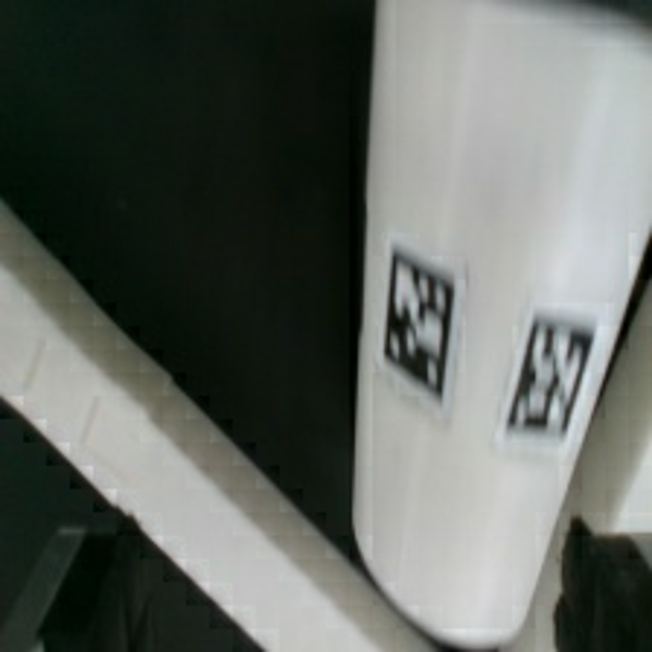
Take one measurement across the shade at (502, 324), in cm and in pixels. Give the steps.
Real span ≈ 6.9 cm
Opposite edges: (363, 318), (618, 330)
Span in pixels = √((618 - 363)² + (330 - 318)²) = 255 px
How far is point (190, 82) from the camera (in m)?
0.175
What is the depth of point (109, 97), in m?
0.173
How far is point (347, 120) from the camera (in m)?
0.179
